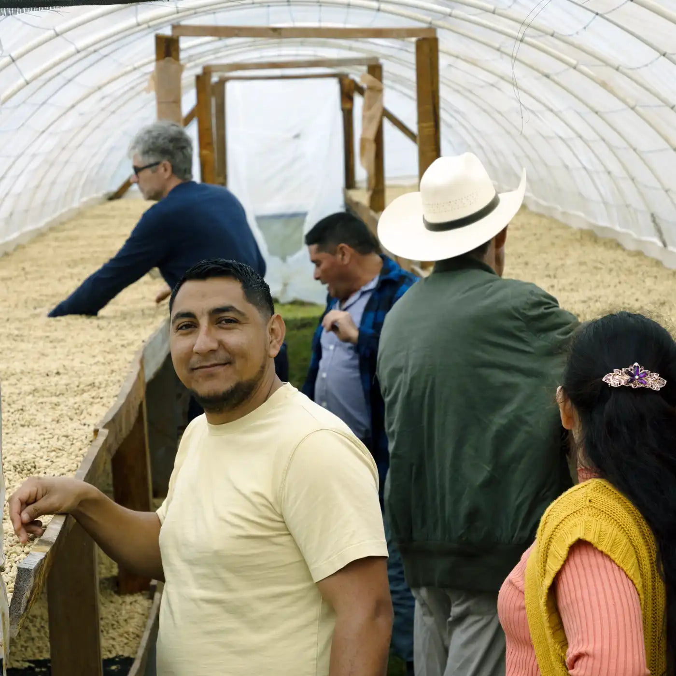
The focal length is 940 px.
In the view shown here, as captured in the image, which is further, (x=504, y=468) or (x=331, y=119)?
(x=331, y=119)

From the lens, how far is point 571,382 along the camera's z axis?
1638mm

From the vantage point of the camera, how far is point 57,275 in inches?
285

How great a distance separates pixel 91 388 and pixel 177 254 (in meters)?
1.04

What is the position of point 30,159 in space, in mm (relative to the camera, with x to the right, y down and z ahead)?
(-3168, -1841, 9703)

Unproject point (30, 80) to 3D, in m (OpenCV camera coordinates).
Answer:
(-2.37, -1.98, 7.25)

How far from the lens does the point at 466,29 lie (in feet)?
26.0

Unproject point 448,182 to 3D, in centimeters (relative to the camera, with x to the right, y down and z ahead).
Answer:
(33, -47, 285)

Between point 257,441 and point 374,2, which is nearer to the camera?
point 257,441

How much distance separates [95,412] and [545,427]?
1860mm

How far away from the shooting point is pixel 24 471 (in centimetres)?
288

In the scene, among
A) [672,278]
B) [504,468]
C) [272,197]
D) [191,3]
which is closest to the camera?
[504,468]

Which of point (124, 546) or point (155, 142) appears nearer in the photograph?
point (124, 546)

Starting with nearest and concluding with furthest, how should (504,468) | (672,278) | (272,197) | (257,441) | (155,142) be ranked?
(257,441)
(504,468)
(155,142)
(672,278)
(272,197)

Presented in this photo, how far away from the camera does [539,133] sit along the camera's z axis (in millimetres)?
10234

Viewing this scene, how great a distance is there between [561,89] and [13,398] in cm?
601

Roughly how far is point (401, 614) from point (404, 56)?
28.8ft

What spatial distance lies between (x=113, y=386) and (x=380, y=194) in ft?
19.0

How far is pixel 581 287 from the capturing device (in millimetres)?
5820

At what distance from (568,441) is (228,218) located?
2.71m

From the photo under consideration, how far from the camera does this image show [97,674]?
3.08 meters

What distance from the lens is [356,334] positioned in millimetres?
3869

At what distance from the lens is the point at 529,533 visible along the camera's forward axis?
7.93 feet
